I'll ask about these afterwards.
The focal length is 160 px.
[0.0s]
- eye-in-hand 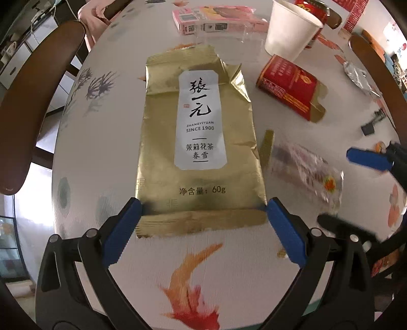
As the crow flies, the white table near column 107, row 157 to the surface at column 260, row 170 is 144 mm.
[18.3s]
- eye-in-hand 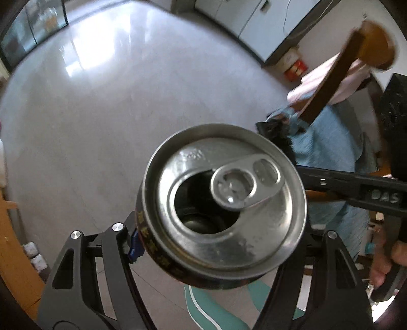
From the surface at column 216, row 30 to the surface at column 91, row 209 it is 1530 mm.
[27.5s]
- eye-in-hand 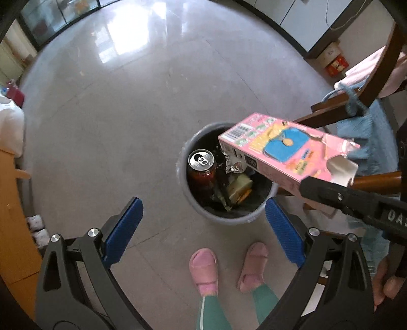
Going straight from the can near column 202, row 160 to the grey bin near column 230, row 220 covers 145 mm.
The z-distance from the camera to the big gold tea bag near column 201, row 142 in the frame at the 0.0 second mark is 123 mm.
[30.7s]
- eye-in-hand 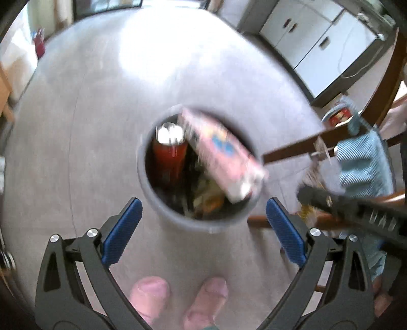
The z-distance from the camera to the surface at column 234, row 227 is 464 mm.
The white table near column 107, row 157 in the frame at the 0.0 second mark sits 138 mm from the camera.
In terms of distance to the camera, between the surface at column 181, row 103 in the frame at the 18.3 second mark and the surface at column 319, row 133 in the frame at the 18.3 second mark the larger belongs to the surface at column 181, row 103 in the frame at the 18.3 second mark.
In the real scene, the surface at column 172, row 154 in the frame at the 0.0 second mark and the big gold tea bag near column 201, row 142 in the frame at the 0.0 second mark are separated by 25 mm, point to point.
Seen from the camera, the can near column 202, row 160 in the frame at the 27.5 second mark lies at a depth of 328 mm.
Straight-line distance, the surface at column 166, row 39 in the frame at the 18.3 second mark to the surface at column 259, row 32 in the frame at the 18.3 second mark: 684 mm.
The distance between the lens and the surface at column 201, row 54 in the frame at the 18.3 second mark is 866 mm.
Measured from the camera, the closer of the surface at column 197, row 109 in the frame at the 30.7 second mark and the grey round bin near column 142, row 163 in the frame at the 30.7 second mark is the grey round bin near column 142, row 163 in the frame at the 30.7 second mark.
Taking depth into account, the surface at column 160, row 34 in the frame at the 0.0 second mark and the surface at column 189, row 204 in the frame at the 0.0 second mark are 267 mm apart.
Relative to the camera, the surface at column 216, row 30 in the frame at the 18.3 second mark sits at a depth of 995 mm.
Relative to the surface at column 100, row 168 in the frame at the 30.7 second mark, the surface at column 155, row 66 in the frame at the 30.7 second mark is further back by 231 mm.
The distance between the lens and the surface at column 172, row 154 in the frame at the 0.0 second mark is 123 mm.
